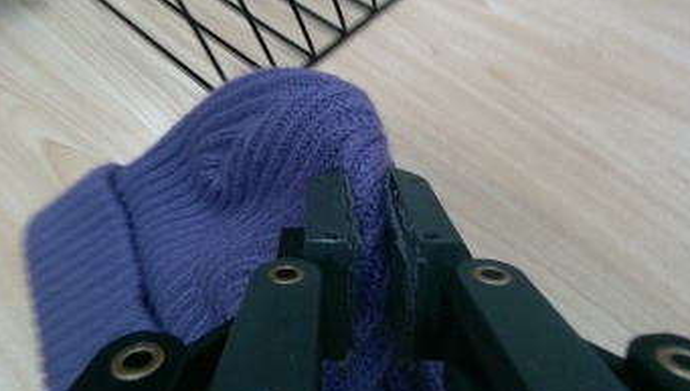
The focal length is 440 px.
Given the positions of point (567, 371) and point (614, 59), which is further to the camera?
point (614, 59)

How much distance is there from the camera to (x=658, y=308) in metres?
0.216

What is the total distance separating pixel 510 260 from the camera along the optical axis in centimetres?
22.6

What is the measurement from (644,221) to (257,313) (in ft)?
0.800

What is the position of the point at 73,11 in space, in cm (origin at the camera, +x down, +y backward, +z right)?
(-14.1, -32.1, -20.8)

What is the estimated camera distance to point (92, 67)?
11.45 inches

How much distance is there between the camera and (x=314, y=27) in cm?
30.5

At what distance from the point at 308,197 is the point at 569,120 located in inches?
9.07

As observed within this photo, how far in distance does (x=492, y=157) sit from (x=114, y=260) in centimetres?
20.5

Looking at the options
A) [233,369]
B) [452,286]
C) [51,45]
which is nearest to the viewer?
[233,369]

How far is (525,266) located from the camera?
0.738 feet

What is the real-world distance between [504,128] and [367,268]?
199 mm

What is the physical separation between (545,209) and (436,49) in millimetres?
128

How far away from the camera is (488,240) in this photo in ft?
0.762

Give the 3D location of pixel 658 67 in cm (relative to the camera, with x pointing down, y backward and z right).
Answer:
(-8.2, -28.6, 20.2)

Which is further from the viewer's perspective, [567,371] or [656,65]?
[656,65]

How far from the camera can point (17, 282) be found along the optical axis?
22.1 cm

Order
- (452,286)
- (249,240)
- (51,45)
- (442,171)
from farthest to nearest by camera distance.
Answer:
(51,45) → (442,171) → (249,240) → (452,286)

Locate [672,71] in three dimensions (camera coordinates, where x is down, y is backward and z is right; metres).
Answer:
(-0.079, -0.285, 0.209)

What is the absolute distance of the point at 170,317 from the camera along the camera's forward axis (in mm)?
170

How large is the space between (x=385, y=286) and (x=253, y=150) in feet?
0.272

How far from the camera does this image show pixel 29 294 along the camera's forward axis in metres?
0.218
